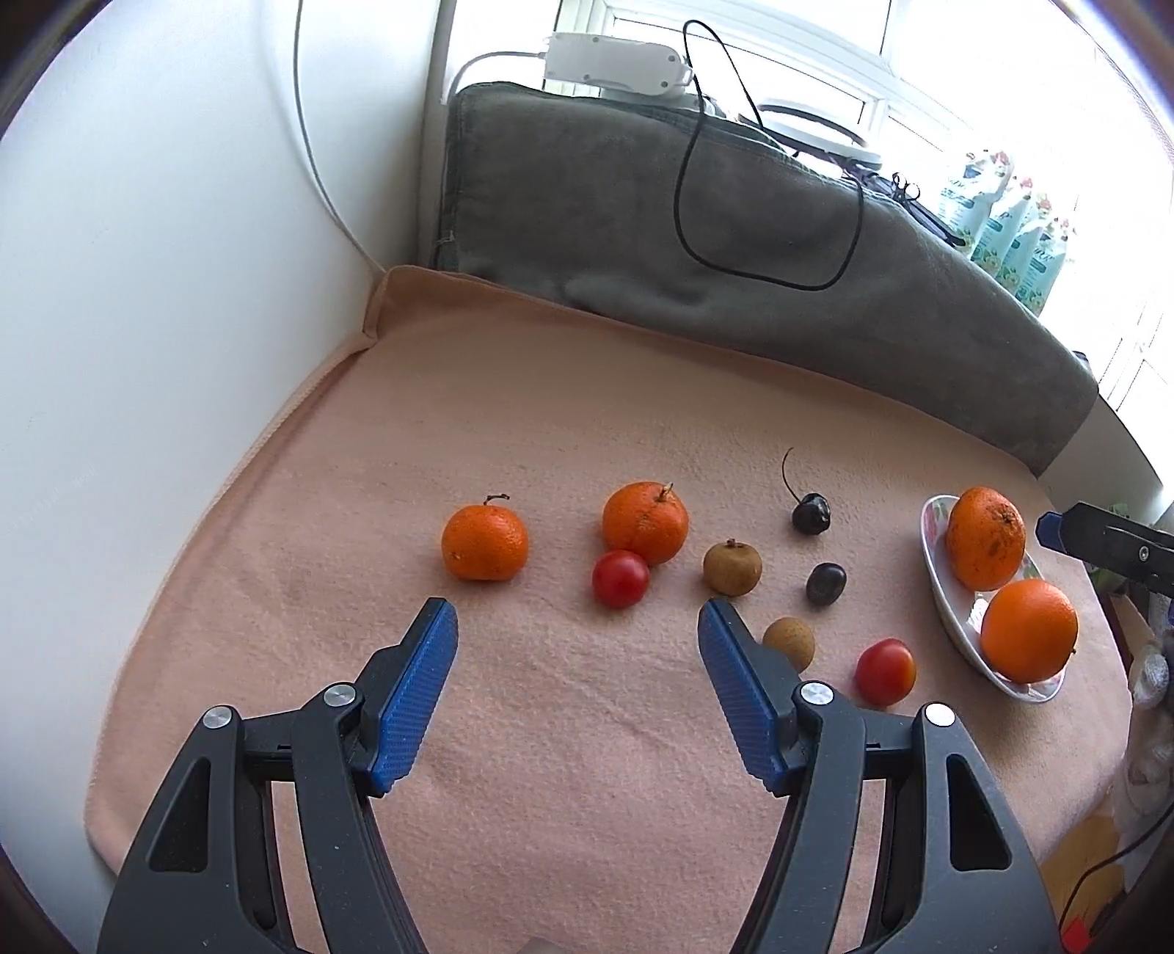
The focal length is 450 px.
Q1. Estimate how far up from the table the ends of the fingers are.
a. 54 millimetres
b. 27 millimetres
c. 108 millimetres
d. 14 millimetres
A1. a. 54 millimetres

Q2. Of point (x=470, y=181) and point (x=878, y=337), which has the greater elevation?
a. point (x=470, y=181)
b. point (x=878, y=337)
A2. a. point (x=470, y=181)

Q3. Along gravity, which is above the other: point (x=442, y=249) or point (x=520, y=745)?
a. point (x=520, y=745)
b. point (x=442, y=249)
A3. b. point (x=442, y=249)

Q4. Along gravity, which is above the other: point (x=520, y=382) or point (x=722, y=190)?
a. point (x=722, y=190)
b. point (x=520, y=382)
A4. a. point (x=722, y=190)

